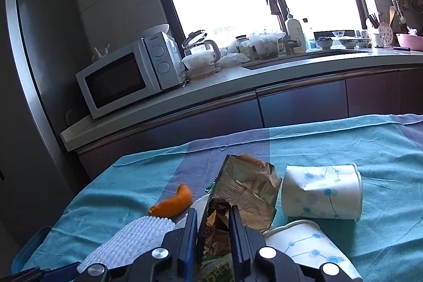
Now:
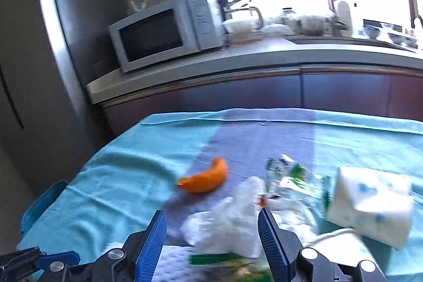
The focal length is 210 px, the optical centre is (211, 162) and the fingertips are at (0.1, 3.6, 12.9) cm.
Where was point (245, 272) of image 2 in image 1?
[208, 271]
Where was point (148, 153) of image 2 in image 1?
[121, 191]
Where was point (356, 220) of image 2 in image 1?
[309, 208]
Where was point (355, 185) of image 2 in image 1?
[301, 175]
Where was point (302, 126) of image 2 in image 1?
[257, 145]
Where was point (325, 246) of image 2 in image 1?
[279, 239]
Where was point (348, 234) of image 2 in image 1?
[302, 225]
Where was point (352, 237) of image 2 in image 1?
[306, 228]
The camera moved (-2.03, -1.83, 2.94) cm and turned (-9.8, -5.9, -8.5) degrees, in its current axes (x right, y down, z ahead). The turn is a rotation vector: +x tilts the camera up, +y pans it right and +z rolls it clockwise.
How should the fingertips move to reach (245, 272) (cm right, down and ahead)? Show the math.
Same point in image 1: (208, 271)
Lens distortion: large, but it mostly cancels out here
Corrected for the turn = (208, 271) rotated by (9.8, 5.9, 8.5) degrees = (217, 229)
Shift in y = 229 - 272 = -43 px
Pixels from centre = 229 - 162 = 67 px
Depth = (focal length * move down - pixels from centre * move ahead) / shift = (210 * (-1.83) - 67 * 2.94) / (-43) = (-384.3 - 196.98) / (-43) = -581.28 / (-43) = 13.5 cm
Right of the camera: about 2.4 cm
Down from the camera: about 7.9 cm
Offset = (right, down, depth) - fingertips = (2.4, 7.9, 13.5) - (0.1, 3.6, 12.9) = (2.3, 4.3, 0.6) cm
Between the fingers? no
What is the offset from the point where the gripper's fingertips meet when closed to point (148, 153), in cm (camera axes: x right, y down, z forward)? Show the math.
Same point in image 1: (121, 191)
Lens distortion: too large to triangulate
Estimated depth: about 36.2 cm
Right of the camera: about -11.3 cm
Down from the camera: about -1.7 cm
Offset = (right, down, depth) - fingertips = (-11.3, -1.7, 36.2) - (0.1, 3.6, 12.9) = (-11.4, -5.3, 23.3) cm
Between the fingers? no
